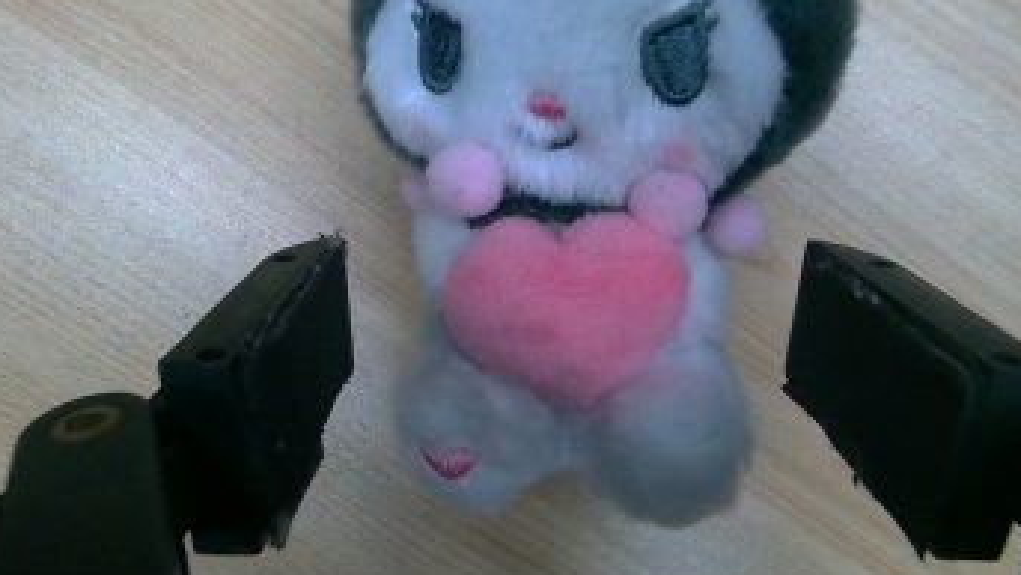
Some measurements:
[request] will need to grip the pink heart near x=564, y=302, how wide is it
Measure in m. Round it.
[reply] 0.03
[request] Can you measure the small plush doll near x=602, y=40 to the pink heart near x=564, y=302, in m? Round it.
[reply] 0.03
